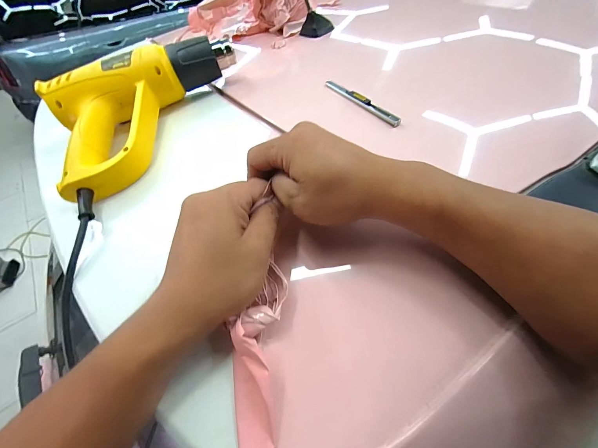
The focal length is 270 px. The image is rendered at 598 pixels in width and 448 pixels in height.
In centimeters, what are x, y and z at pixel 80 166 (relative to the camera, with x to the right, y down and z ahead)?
(-24.0, -6.4, 30.0)

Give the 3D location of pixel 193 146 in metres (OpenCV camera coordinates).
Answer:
(-0.134, -0.099, 0.348)

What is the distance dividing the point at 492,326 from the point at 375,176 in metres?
0.15

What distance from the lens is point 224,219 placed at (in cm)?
17.4

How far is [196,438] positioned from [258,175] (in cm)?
19.0

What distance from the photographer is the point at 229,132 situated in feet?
1.16

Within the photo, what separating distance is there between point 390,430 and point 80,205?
0.35m

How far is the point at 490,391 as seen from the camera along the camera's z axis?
0.638 ft

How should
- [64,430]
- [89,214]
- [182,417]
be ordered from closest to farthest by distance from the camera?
1. [64,430]
2. [182,417]
3. [89,214]

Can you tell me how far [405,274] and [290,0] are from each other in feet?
1.89

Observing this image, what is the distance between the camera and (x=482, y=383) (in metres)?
0.19

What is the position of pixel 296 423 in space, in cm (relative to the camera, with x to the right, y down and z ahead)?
(-0.2, 13.6, 18.6)

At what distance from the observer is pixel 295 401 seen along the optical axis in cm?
19.1

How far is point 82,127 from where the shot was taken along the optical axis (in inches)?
12.84

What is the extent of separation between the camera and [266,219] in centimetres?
19.9

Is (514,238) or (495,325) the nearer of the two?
(514,238)

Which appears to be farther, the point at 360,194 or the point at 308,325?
the point at 308,325

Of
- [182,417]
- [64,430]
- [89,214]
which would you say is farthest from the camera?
[89,214]

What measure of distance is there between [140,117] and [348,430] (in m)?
0.38

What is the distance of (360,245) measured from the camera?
0.24 m

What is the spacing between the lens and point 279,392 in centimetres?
19.2

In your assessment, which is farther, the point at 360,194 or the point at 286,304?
the point at 286,304

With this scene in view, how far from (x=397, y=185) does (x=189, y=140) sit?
0.911ft
